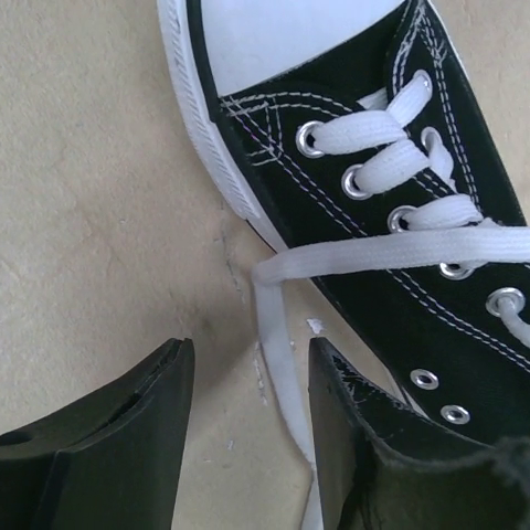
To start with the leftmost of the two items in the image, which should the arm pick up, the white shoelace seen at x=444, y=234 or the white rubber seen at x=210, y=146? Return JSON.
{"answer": "the white rubber"}
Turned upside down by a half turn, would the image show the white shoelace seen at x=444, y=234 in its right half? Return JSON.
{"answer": "no"}
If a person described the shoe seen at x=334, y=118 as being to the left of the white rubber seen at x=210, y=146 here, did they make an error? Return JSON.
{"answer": "yes"}
